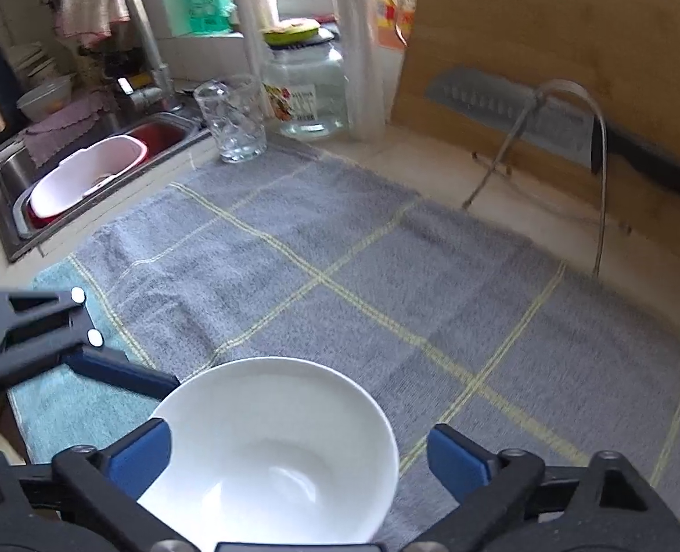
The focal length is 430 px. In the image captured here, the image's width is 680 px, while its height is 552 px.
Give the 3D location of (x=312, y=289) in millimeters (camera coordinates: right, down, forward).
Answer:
(-22, 11, 353)

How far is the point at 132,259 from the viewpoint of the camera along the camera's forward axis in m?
0.400

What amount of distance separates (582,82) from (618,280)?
176 mm

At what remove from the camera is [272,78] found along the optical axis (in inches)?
20.10

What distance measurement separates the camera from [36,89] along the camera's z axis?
0.873 m

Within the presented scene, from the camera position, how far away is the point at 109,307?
1.175 ft

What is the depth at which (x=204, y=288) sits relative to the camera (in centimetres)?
36.1

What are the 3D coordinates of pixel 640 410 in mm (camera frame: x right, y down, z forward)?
(219, 87, 246)

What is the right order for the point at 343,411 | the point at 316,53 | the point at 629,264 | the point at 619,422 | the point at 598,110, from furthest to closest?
1. the point at 316,53
2. the point at 629,264
3. the point at 598,110
4. the point at 619,422
5. the point at 343,411

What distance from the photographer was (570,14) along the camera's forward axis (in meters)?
0.290

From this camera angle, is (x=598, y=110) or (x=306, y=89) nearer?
(x=598, y=110)

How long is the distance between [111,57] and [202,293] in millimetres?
946

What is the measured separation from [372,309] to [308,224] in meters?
0.120

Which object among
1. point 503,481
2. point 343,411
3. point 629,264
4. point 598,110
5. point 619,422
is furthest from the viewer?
point 629,264

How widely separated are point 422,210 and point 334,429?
0.985 feet

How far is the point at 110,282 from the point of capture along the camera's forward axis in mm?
383

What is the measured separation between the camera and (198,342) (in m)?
0.320

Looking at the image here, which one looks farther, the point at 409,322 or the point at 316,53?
the point at 316,53

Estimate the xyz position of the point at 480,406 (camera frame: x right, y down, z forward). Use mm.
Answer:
(93, 83, 264)

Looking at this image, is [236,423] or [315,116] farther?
[315,116]

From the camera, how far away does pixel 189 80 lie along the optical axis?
0.867 metres

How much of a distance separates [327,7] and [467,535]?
2.598ft

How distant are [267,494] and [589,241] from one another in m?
0.374
